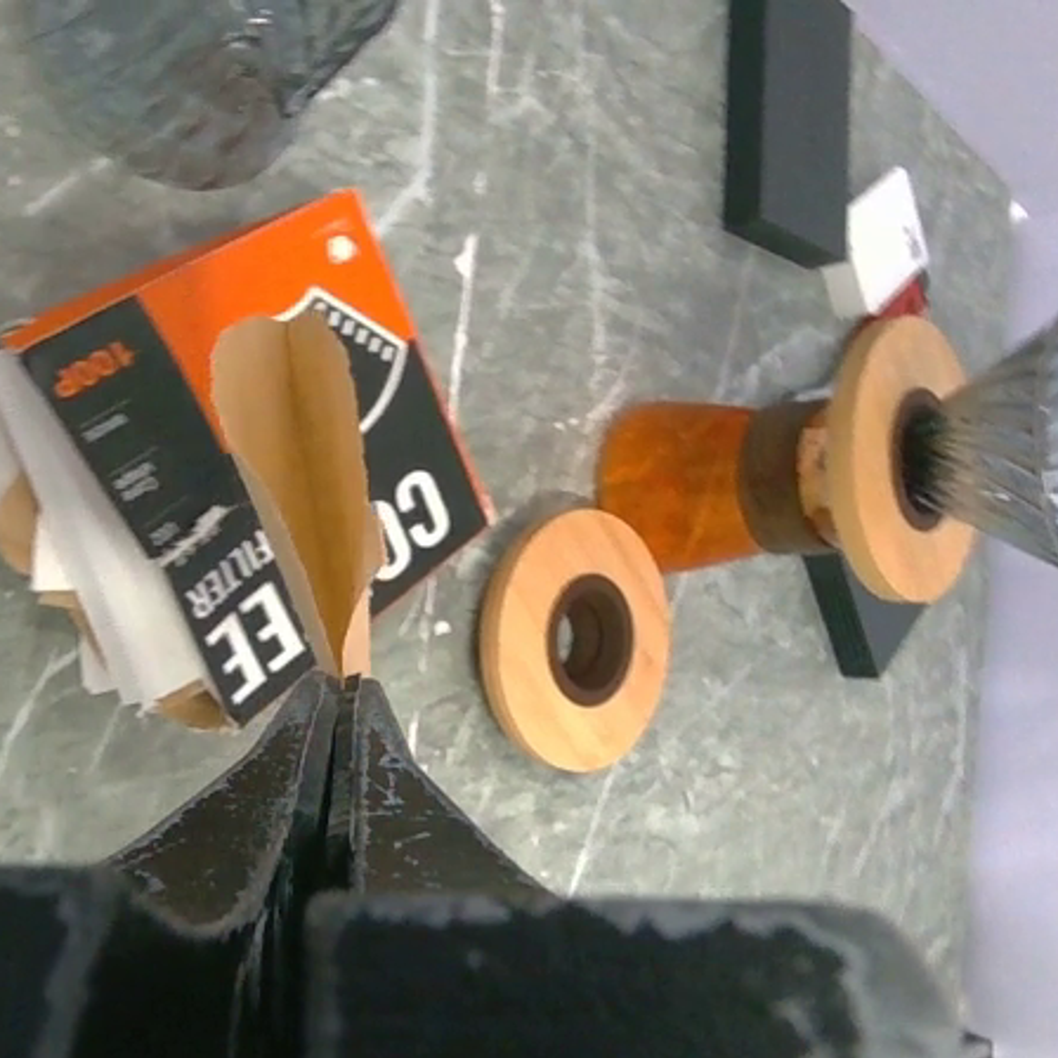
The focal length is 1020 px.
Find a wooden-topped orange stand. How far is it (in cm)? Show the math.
Position in the image: (733, 482)
Edges: (599, 473), (906, 459)
Size in pixels = √((906 − 599)² + (473 − 459)²) = 307 px
True size ≈ 14.2 cm
Distance = focal length × true size / size in pixels = 1020 × 14.2 / 307 = 47.2 cm
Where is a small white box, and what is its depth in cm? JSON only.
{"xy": [886, 260], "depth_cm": 66.3}
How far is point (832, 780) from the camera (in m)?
0.664
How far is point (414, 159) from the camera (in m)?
0.436
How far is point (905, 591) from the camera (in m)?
0.418
